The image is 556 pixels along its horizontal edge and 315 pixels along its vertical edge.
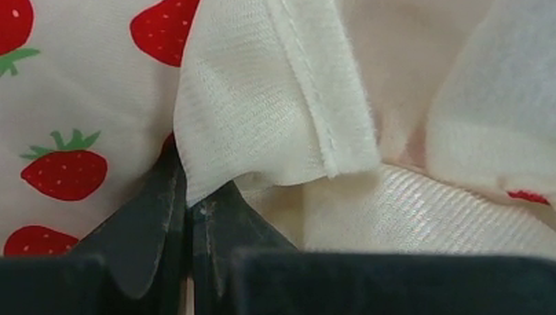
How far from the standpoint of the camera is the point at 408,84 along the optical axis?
0.427ft

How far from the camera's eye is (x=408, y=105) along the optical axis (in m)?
0.131

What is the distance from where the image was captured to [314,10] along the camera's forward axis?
0.323 ft

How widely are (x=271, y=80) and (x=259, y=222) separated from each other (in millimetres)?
25

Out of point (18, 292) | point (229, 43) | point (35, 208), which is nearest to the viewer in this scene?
point (18, 292)

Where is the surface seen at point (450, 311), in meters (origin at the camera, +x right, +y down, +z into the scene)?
(0.009, 0.008, 0.035)

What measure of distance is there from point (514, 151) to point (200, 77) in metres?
0.064

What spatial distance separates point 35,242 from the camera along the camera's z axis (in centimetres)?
13.6

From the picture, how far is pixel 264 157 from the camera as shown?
109mm

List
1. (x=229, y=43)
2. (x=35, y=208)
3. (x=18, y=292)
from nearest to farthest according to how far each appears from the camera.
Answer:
(x=18, y=292)
(x=229, y=43)
(x=35, y=208)

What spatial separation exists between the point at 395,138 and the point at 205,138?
4.6cm

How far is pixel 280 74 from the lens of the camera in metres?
0.104

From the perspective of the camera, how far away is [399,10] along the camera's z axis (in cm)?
12.5

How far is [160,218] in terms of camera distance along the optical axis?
0.095 m

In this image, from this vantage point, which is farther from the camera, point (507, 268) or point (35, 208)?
point (35, 208)

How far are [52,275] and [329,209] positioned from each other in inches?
3.75

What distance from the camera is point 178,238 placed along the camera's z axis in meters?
0.090

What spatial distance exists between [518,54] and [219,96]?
5.4 cm

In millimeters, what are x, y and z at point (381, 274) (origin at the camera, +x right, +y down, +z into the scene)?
(6, 6, 35)

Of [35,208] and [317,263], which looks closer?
[317,263]

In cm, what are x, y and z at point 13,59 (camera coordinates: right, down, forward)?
(-5.4, -2.0, 11.3)

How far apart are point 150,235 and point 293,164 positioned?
35 millimetres
